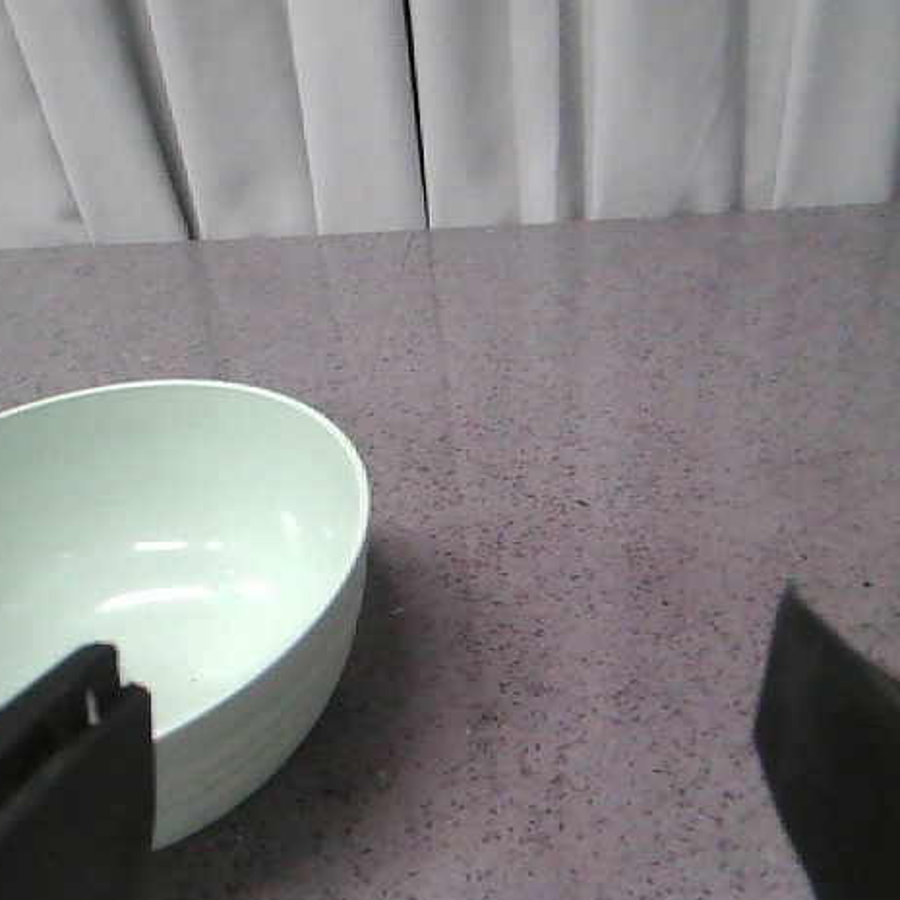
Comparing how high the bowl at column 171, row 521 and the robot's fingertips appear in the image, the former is higher.
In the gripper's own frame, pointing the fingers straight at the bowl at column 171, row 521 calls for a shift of 4.6 in left and 4.2 in down.
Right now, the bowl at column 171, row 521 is 12.6 in from the gripper tips.
